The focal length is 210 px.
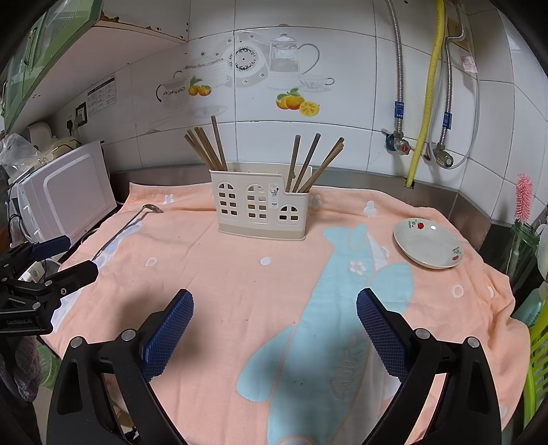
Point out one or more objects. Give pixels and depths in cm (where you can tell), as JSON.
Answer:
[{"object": "small dish", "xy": [428, 244], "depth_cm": 40.0}, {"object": "microwave", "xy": [65, 195]}]

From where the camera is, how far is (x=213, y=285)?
13.05 inches

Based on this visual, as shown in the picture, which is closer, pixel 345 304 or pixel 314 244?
pixel 345 304

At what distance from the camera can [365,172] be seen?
18.57 inches

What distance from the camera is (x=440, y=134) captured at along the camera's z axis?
0.352 metres

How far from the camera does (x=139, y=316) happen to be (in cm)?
26.6

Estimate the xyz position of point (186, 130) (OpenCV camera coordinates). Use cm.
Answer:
(-23.0, -27.2, 47.9)

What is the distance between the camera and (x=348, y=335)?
0.254m

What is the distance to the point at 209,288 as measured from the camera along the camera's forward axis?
32.7 centimetres

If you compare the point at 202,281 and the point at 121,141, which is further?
the point at 121,141

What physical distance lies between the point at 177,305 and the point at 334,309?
0.862 feet

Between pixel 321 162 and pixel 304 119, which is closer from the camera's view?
pixel 304 119

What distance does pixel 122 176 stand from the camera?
553mm

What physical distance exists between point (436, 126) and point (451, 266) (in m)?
0.332

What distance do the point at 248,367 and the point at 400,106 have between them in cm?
55.3

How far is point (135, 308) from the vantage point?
0.911 feet

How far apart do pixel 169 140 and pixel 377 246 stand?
600 millimetres

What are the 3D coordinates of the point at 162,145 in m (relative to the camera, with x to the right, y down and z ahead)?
(-0.320, -0.251, 0.510)
